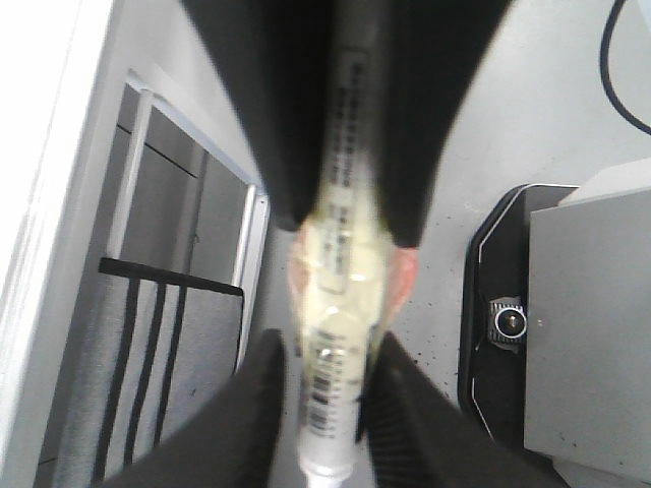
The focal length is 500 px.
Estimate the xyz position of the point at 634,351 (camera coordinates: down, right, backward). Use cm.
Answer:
(14.1, 33.9, -55.8)

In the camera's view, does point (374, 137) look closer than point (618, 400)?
Yes

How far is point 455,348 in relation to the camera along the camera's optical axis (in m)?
1.000

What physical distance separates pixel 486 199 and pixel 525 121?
0.192 metres

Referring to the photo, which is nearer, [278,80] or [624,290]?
[278,80]

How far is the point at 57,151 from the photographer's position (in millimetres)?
267

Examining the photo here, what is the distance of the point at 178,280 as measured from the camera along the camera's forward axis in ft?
1.507

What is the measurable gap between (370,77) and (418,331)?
98.8cm

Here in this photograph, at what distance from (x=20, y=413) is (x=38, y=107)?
6.14 inches

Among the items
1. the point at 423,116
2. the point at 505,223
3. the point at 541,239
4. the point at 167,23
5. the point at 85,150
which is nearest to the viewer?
the point at 423,116

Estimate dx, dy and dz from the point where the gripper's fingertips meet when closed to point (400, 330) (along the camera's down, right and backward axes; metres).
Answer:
(0.187, 0.152, -0.911)

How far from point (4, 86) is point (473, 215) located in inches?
36.66

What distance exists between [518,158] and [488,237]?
0.235 meters

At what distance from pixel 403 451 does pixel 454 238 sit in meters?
1.001

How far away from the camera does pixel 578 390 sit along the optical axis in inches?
25.75

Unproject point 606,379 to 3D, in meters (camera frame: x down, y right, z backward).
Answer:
(0.184, 0.331, -0.598)

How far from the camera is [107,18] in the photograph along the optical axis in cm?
28.4

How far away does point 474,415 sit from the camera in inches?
3.14

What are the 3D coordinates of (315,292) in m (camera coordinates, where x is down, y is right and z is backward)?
(0.013, -0.002, -0.096)

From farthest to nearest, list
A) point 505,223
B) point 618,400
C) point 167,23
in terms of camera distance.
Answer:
point 505,223, point 618,400, point 167,23

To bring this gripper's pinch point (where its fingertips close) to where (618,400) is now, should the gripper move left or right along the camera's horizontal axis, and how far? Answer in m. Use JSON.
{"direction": "right", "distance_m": 0.332}

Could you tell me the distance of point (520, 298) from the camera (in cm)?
85.0

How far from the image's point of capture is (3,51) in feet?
0.825

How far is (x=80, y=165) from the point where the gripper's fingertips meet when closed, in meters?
0.221

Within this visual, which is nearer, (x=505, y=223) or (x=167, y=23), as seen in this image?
(x=167, y=23)

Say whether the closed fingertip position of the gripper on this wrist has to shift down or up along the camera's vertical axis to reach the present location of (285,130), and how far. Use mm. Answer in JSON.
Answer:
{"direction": "up", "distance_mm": 47}

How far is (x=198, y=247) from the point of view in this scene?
110.4 cm
